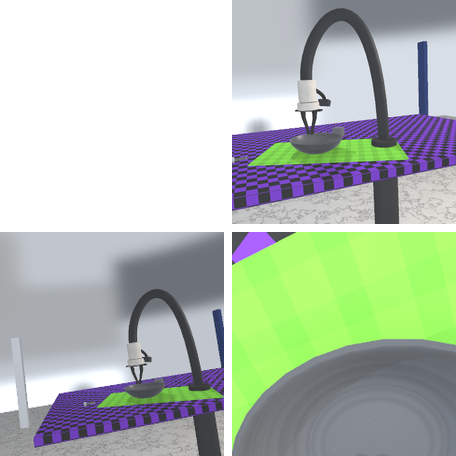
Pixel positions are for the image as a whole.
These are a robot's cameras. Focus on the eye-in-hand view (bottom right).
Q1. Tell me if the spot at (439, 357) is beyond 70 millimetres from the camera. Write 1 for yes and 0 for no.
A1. 1

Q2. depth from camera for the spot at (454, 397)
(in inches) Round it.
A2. 6

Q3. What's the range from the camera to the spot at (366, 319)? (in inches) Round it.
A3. 6

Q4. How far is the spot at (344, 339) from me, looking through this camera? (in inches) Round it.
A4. 6

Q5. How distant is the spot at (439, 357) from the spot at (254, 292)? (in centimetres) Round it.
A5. 11

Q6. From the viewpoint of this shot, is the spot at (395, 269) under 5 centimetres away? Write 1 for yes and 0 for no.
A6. 0

